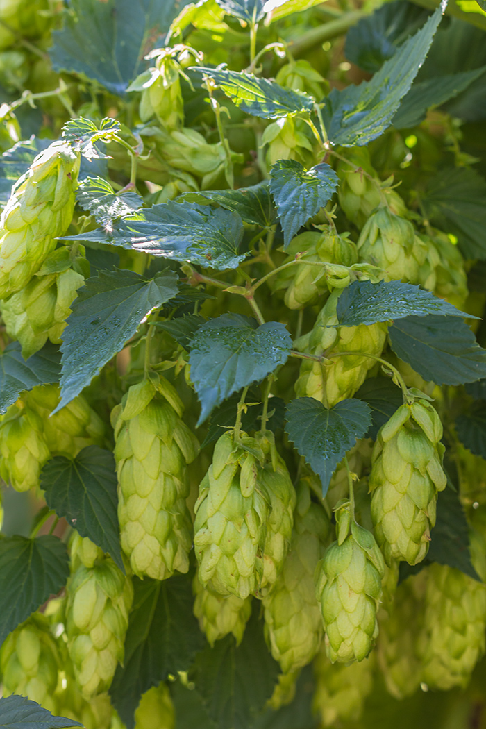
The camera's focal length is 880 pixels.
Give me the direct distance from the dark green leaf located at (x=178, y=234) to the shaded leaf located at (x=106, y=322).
~0.04 metres
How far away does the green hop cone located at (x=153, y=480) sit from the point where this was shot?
~0.29 metres
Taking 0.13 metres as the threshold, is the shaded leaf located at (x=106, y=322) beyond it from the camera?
yes
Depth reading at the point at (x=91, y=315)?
~0.28 metres
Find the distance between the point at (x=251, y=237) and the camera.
~0.33 metres
